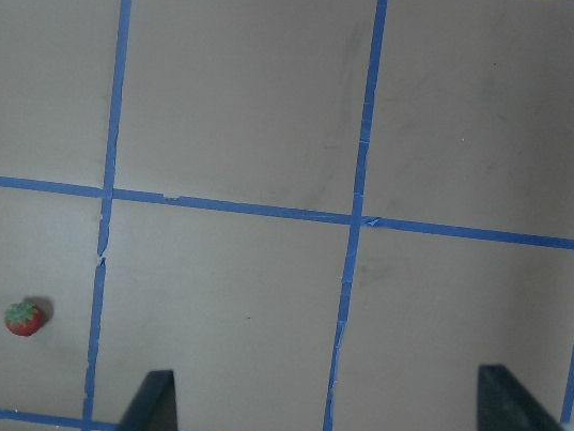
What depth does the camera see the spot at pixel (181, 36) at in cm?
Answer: 46.6
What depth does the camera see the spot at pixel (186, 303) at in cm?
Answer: 49.4
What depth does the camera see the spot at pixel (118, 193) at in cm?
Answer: 48.3
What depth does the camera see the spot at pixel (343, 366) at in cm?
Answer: 50.1
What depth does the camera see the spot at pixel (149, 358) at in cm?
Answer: 50.1
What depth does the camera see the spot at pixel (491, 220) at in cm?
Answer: 48.4
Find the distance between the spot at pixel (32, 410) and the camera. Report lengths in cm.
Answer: 50.7
